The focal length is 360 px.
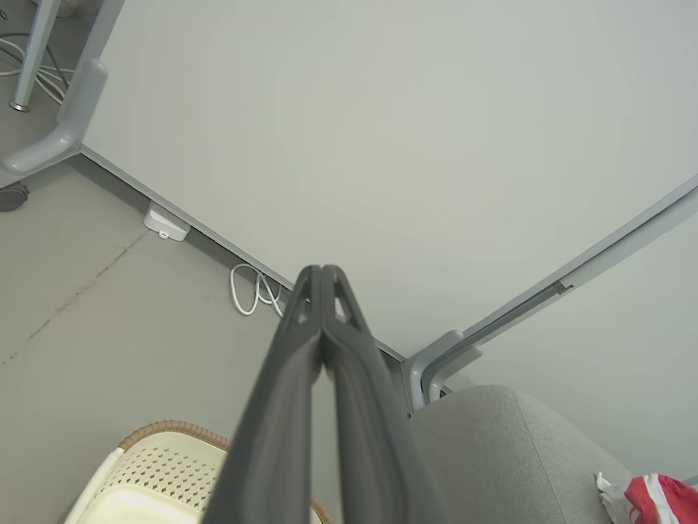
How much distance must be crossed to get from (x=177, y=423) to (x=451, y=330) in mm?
695

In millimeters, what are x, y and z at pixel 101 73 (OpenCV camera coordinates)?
(-441, -337, 590)

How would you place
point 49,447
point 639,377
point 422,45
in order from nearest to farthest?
point 49,447 < point 422,45 < point 639,377

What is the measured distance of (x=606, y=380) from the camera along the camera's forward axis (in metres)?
0.998

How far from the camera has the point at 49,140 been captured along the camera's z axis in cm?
60.6

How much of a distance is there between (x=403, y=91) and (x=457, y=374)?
0.762 m

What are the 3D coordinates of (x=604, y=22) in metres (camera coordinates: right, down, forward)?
(0.401, -0.374, 0.543)

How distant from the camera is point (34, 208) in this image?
0.596 meters

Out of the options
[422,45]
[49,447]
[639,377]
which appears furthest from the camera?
[639,377]

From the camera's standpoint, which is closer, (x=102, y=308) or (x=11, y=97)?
(x=102, y=308)

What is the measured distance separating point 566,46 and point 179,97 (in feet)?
2.164

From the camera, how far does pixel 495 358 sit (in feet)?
3.196

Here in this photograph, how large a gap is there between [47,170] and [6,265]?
0.252m

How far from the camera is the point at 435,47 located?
56.8cm

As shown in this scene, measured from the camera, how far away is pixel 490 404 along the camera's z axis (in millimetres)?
648

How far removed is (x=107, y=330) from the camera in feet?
1.833

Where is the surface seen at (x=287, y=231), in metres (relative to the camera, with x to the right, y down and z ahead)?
(-0.133, -0.068, 0.767)

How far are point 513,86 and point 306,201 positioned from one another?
425 millimetres

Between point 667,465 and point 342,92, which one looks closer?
point 342,92

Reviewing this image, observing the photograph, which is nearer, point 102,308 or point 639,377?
point 102,308

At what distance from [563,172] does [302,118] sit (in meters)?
0.502

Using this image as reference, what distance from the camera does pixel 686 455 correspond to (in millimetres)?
1186

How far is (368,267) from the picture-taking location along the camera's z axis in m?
0.816
